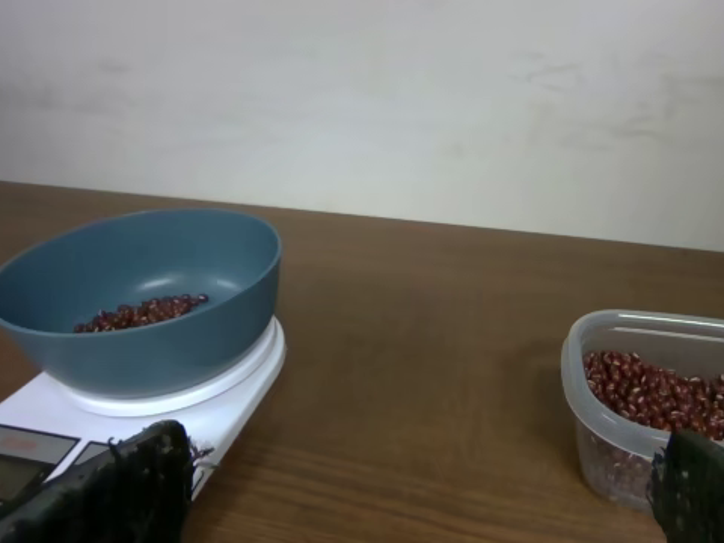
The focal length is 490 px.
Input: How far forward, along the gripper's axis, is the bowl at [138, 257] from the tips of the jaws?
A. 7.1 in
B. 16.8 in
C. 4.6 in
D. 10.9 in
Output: D
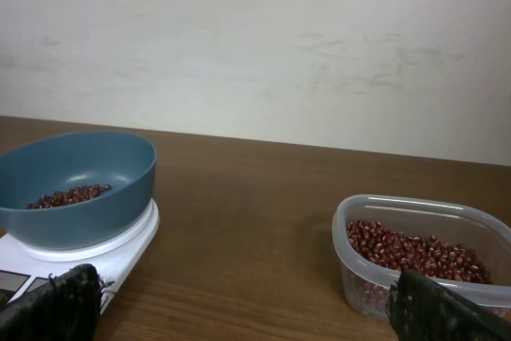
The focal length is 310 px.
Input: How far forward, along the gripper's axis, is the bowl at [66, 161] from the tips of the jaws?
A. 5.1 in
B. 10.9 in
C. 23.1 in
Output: B
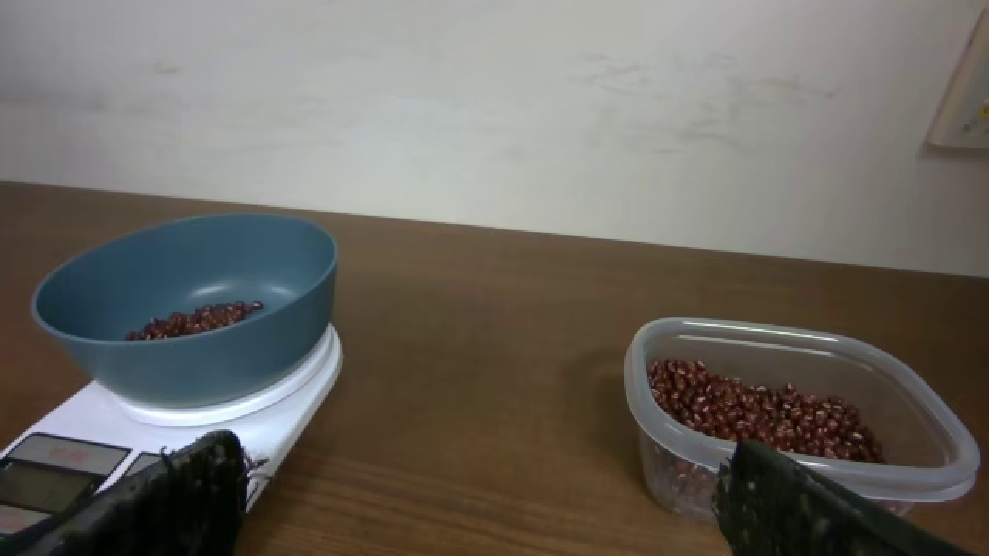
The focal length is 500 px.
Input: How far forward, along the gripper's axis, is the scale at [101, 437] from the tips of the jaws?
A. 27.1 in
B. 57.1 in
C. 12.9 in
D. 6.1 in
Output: D
